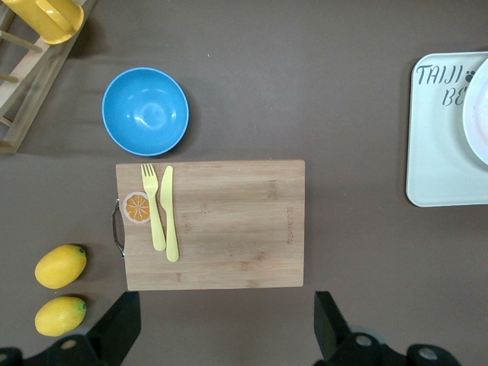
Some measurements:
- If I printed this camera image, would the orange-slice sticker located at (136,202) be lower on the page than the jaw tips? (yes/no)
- No.
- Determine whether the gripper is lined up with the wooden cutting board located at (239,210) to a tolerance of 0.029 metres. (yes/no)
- yes
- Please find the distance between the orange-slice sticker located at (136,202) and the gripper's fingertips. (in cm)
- Estimated at 40.5 centimetres.
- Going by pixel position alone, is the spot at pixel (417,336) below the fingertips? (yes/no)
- Yes.
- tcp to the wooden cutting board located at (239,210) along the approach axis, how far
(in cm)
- 36.8 centimetres forward.
